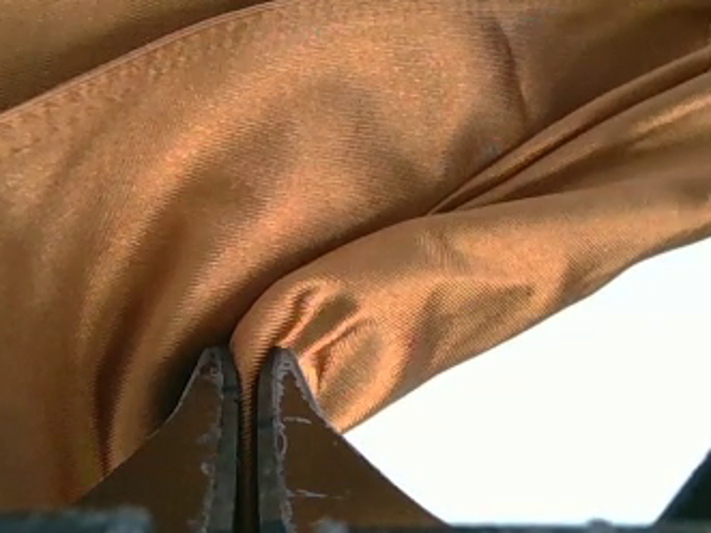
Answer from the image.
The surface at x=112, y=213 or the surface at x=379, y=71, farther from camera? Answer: the surface at x=379, y=71
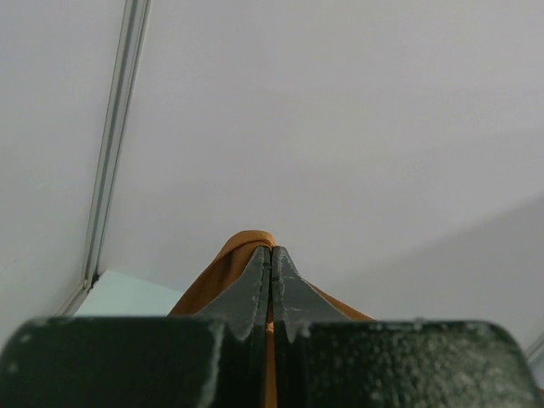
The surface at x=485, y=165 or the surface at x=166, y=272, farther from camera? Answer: the surface at x=166, y=272
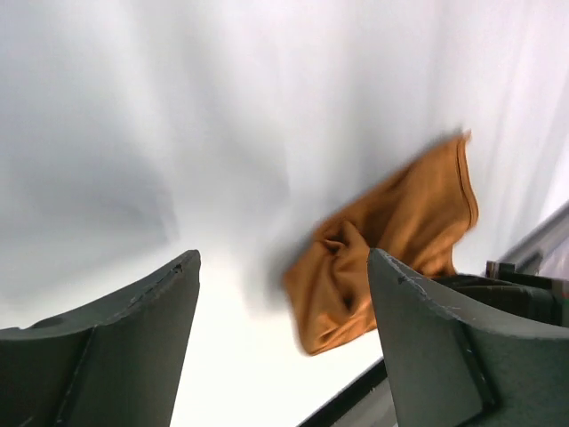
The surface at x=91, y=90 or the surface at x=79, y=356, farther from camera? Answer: the surface at x=91, y=90
